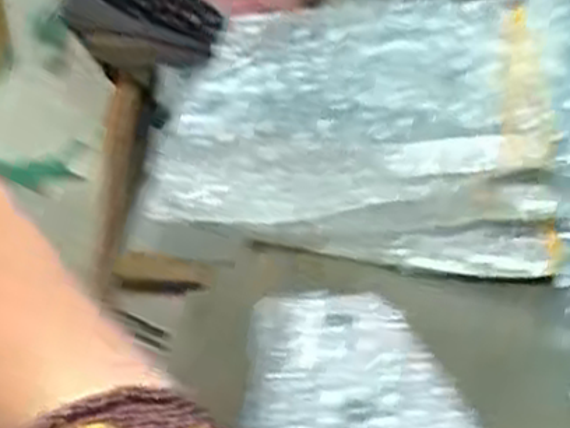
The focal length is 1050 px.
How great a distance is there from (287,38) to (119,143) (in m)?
0.79

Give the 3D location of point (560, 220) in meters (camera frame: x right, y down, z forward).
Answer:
(0.084, 0.002, 0.315)

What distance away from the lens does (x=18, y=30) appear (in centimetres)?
186.5

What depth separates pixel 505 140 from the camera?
29.2 cm

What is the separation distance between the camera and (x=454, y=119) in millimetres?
299

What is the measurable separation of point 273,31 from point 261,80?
0.02m

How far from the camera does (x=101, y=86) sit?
175.1cm

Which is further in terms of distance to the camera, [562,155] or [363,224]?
[363,224]

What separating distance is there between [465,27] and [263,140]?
74 millimetres

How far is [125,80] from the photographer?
110.8cm

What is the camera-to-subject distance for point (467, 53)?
320mm

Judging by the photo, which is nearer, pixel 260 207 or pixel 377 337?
pixel 377 337

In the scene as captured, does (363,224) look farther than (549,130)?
Yes

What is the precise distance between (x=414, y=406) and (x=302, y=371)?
34mm

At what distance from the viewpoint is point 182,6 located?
962 millimetres

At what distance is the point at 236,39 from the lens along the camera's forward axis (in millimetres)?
381

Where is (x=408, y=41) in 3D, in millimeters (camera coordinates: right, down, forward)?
(40, -55, 338)

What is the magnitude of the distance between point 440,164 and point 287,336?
68 mm

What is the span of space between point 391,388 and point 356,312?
3.4 cm

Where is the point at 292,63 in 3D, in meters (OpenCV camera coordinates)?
(0.003, -0.049, 0.351)

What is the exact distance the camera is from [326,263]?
0.35 m
